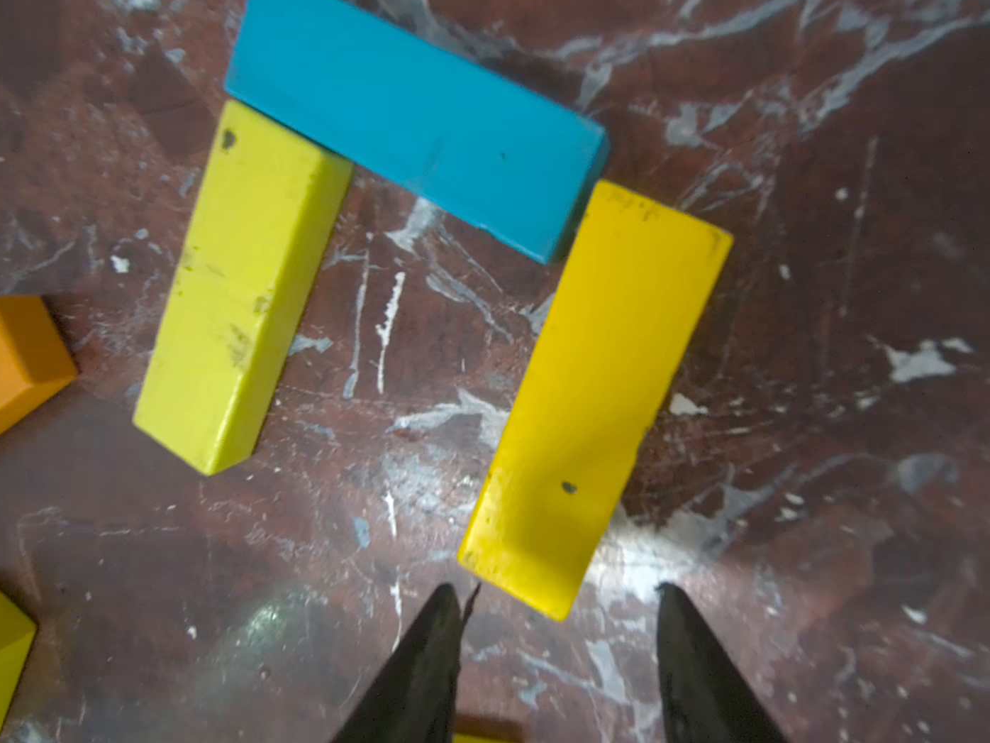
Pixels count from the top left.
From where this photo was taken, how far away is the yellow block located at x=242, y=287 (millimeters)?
122
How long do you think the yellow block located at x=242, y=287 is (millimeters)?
88
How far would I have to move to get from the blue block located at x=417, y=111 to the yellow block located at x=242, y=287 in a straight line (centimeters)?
6.2
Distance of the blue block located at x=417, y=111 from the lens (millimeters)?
106
